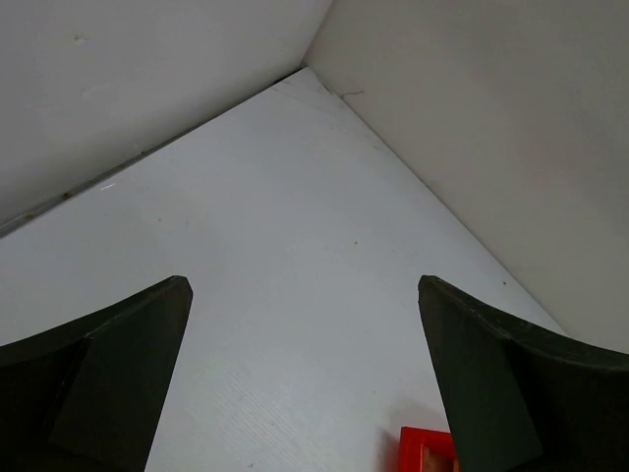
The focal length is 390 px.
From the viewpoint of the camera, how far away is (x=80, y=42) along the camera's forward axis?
0.975 ft

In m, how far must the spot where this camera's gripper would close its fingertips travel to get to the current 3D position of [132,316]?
0.06

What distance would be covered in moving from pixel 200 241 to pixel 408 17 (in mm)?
475

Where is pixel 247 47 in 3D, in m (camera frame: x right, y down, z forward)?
(-0.096, -0.265, 0.523)

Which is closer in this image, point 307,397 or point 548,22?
point 307,397

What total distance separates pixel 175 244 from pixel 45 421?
390 millimetres

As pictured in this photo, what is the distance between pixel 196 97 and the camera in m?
0.52

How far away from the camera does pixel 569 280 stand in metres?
0.73

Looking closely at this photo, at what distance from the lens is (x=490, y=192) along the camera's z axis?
0.70 m

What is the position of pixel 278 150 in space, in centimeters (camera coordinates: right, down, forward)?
(-6.0, -14.1, 59.9)

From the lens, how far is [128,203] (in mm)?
437

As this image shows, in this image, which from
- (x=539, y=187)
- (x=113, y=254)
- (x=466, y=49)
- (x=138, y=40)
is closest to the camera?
(x=138, y=40)

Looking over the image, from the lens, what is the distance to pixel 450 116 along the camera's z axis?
0.66 m

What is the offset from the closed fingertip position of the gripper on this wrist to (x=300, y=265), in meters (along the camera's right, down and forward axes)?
(-0.017, 0.017, 0.375)

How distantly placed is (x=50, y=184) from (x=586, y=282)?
33.79 inches

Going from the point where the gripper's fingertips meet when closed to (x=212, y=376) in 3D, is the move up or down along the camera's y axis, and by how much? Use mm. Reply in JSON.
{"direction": "down", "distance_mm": 126}

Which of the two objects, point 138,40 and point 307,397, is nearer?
point 138,40

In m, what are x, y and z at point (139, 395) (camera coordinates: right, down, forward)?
(-0.051, 0.044, 0.109)

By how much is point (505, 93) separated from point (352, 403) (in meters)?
0.51

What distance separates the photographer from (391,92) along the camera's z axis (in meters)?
0.69

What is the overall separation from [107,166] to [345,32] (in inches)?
17.88

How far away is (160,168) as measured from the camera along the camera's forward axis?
18.82 inches

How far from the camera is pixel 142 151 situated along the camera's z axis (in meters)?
0.50

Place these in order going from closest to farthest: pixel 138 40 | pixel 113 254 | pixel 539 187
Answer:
pixel 138 40 < pixel 113 254 < pixel 539 187

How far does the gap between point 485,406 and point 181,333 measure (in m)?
0.10

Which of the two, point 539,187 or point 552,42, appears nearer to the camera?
point 552,42

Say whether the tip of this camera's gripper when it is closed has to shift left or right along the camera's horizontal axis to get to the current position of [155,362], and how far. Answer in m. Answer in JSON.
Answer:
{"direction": "left", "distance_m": 0.045}
